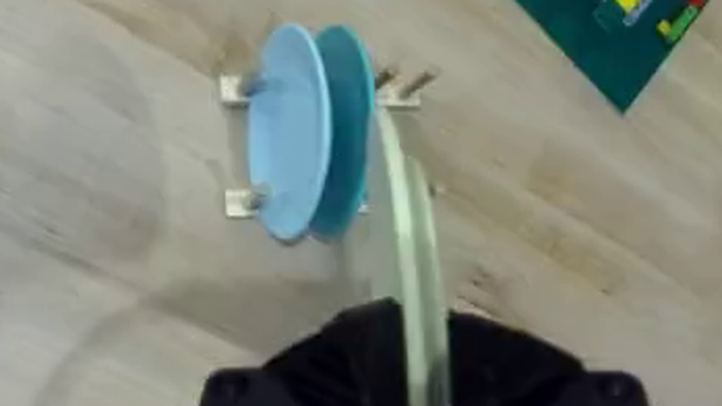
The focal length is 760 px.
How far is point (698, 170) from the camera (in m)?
0.59
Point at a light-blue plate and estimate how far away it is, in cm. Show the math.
Location: (290, 125)
Endpoints: (290, 25), (290, 241)
Size in the image = 241 − 25 = 216 px
Actual size ≈ 11.1 cm
Distance = focal length × actual size ÷ size in the image = 760 × 11.1 ÷ 216 = 39.1 cm
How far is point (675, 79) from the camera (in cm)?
57.9
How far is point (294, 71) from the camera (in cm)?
38.9
